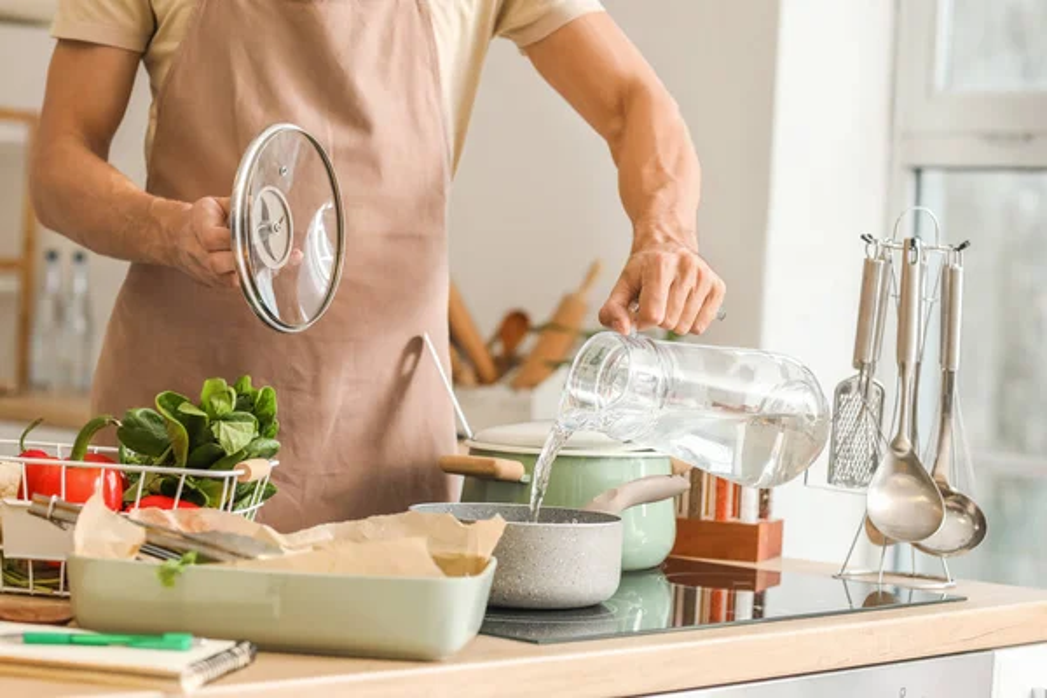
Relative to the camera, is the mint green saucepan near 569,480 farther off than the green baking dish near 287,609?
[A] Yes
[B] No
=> A
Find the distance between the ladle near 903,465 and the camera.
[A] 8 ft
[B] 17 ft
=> A
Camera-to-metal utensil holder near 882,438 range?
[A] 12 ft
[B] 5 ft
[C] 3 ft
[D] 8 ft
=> D
